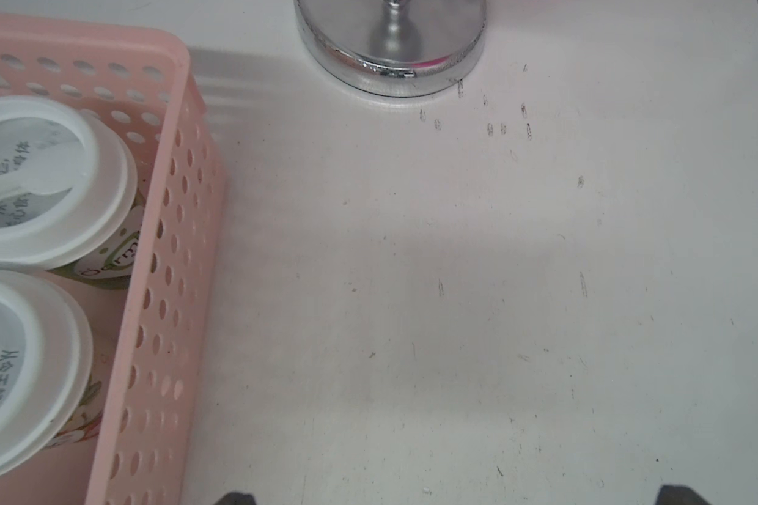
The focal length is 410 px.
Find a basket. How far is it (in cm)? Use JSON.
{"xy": [43, 52], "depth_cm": 18.4}
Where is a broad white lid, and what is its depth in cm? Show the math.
Pixel: (27, 233)
Edge pixels: (16, 269), (27, 97)
Size in pixels = √((27 - 16)² + (269 - 97)²) = 172 px
Real size ≈ 6.9 cm
Distance from the camera = focal length × real size / size in pixels = 410 × 6.9 / 172 = 16.4 cm
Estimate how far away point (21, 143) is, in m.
0.177
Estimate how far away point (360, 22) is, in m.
0.301
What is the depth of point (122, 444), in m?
0.148
